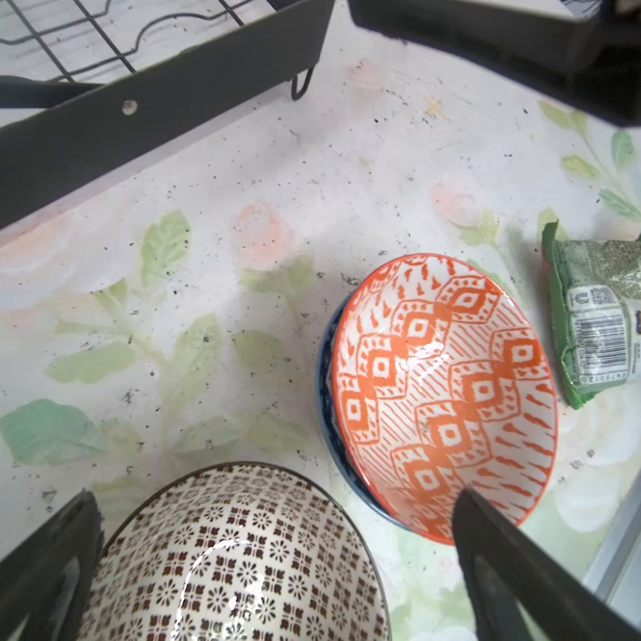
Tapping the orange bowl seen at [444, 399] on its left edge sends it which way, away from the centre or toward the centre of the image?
away from the centre
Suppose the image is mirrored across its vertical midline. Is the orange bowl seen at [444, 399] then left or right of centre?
left
